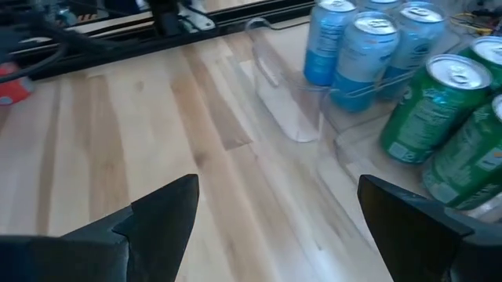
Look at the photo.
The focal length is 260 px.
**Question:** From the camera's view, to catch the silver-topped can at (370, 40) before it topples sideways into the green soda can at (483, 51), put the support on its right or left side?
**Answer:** right

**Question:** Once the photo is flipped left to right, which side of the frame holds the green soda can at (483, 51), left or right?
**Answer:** left

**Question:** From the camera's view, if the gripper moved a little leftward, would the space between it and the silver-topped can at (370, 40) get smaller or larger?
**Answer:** larger

